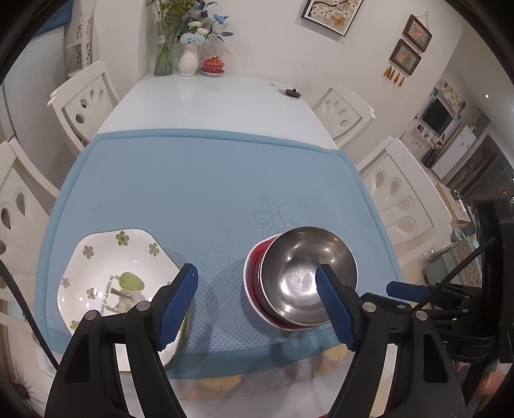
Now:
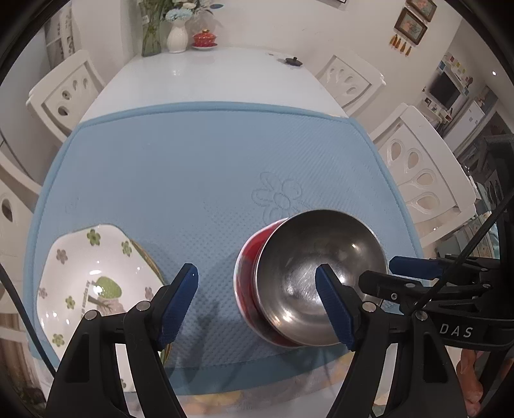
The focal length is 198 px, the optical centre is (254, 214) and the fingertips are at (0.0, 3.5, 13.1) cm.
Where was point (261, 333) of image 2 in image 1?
[260, 325]
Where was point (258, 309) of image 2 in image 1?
[261, 303]
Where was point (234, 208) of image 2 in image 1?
[239, 225]
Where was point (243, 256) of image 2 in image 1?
[249, 260]
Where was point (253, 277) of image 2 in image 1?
[257, 277]
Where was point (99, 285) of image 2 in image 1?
[123, 279]
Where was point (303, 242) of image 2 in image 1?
[297, 252]
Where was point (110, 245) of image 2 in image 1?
[138, 246]
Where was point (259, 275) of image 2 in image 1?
[263, 275]
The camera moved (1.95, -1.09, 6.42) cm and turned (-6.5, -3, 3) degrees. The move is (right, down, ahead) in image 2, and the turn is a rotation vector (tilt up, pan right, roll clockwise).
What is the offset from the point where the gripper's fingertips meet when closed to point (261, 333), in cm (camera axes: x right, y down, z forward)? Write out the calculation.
In image 1: (260, 325)
Lens distortion: too large to triangulate
Depth ≈ 13.8 cm
Right of the camera ≈ 0.5 cm
Down from the camera ≈ 9.6 cm
Offset = (right, down, depth) − fingertips = (0.5, 9.6, 13.8) − (0.0, 3.5, 13.1) = (0.5, 6.1, 0.7) cm
Between the fingers? no
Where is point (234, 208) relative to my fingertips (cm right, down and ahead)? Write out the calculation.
In image 1: (239, 225)
Lens distortion: small
With the camera's turn undone = (239, 225) rotated by (6.5, 3, -3) degrees = (249, 203)
Parallax in x = 249 − 234 = 15 px
Pixels from centre = 249 − 254 = -5 px
Depth = (focal length × move right − pixels from centre × move ahead) / parallax = (198 × 1.95 − (-5) × 6.42) / 15 = (386.1 − (-32.1)) / 15 = 418.2 / 15 = 27.9 cm
Right of the camera = (x − centre x) × depth / focal length = (234 − 254) × 27.9 / 198 = -2.8 cm
Down from the camera = (y − centre y) × depth / focal length = (208 − 214) × 27.9 / 198 = -0.8 cm
Offset = (right, down, depth) − fingertips = (-2.8, -0.8, 27.9) − (0.0, 3.5, 13.1) = (-2.8, -4.3, 14.8) cm
Between the fingers? no
